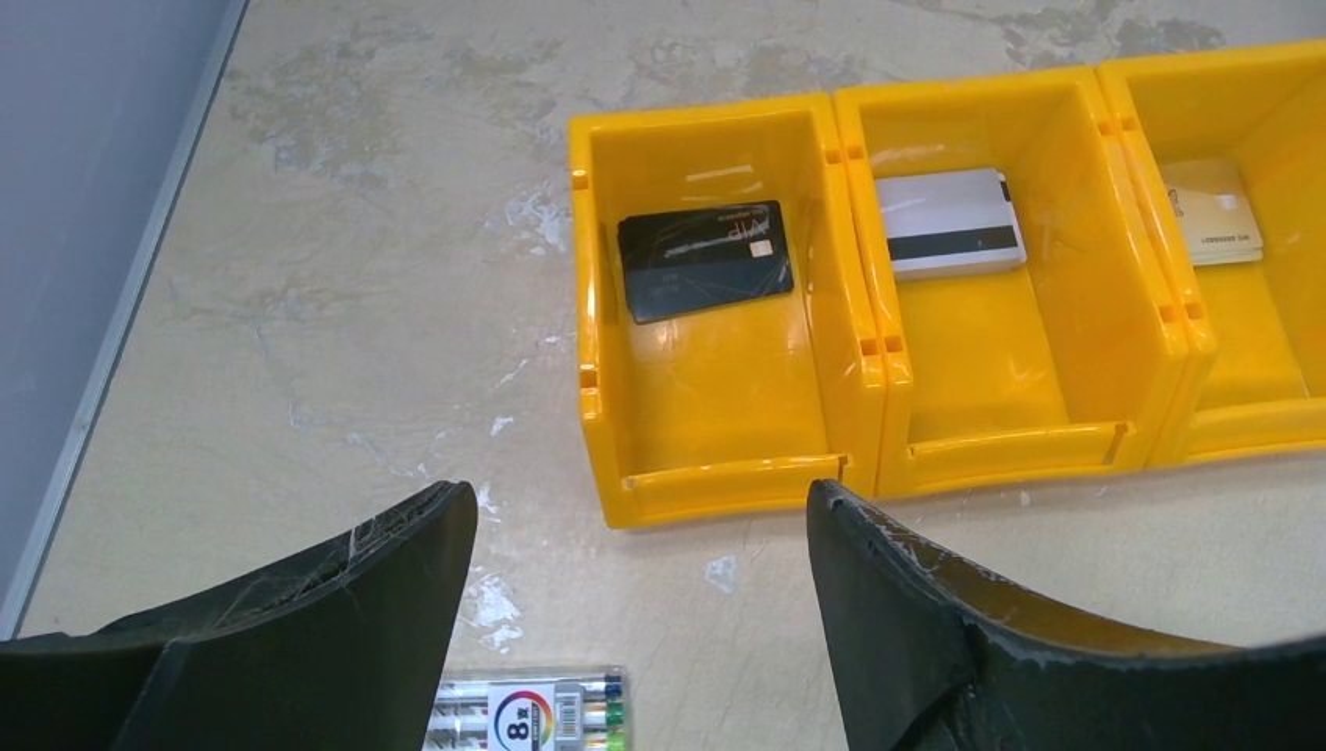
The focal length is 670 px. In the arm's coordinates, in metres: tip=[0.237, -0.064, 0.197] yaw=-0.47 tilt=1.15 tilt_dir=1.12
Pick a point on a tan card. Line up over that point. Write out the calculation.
Tan card: pixel (1207, 199)
Going straight down, the gripper lands at: (671, 555)
Error right in the image ≈ 0.284 m
Error up in the image ≈ 0.181 m
Image right, in the arm's axes = (cos(yaw), sin(yaw)) = (cos(-0.47), sin(-0.47)) = (0.892, -0.453)
Image up, in the arm's axes = (-sin(yaw), cos(yaw)) = (0.453, 0.892)
Move = error right × image right + error up × image up = 0.284 × (0.892, -0.453) + 0.181 × (0.453, 0.892) = (0.335, 0.033) m
New position = tip + move = (0.237, -0.064) + (0.335, 0.033) = (0.572, -0.031) m
Distance to move = √(0.335² + 0.033²) = 0.337 m
Lined up before moving (within 0.02 m)? 0.337 ≥ 0.02, so no
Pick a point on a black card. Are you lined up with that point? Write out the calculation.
Black card: pixel (706, 258)
Going straight down, the gripper lands at: (671, 555)
Error right in the image ≈ 0.018 m
Error up in the image ≈ 0.153 m
Image right, in the arm's axes = (cos(yaw), sin(yaw)) = (cos(-0.47), sin(-0.47)) = (0.892, -0.453)
Image up, in the arm's axes = (-sin(yaw), cos(yaw)) = (0.453, 0.892)
Move = error right × image right + error up × image up = 0.018 × (0.892, -0.453) + 0.153 × (0.453, 0.892) = (0.085, 0.128) m
New position = tip + move = (0.237, -0.064) + (0.085, 0.128) = (0.322, 0.064) m
Distance to move = √(0.085² + 0.128²) = 0.154 m
Lined up (within 0.02 m)? 0.154 ≥ 0.02, so no
